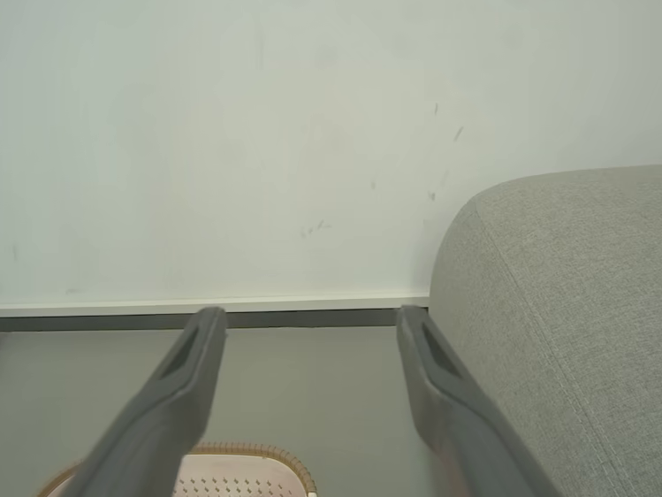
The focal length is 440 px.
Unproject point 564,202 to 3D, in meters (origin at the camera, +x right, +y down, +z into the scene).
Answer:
(0.229, -0.044, 0.426)

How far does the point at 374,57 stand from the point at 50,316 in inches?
30.91

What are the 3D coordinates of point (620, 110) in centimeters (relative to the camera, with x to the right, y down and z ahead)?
(40.0, -19.0, 61.0)

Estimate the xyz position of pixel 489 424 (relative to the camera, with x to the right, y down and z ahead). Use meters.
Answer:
(0.028, 0.031, 0.071)

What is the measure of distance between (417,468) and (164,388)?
563mm

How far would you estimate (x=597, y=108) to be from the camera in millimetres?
611

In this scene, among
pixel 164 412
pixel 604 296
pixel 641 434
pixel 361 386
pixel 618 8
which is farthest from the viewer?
pixel 361 386

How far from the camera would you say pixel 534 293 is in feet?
1.113

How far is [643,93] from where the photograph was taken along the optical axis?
1.958 ft

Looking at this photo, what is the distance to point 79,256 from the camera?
30.90 inches

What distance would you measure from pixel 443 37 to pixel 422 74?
0.050 metres

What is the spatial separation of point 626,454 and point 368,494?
395 millimetres

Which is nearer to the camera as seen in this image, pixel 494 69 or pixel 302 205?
pixel 494 69

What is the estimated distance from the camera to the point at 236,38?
0.607 metres

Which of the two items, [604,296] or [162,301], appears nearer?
[604,296]

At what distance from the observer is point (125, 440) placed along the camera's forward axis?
0.069m

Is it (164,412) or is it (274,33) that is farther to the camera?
(274,33)

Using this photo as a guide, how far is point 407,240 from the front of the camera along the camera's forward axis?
725mm

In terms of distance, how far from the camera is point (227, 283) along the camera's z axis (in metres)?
0.792

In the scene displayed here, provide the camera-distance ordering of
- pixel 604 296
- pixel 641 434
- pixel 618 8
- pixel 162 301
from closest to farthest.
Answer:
pixel 641 434 < pixel 604 296 < pixel 618 8 < pixel 162 301

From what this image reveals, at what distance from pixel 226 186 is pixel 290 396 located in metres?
0.361

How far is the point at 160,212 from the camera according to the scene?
2.407 feet

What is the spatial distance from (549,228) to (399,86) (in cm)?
32.1
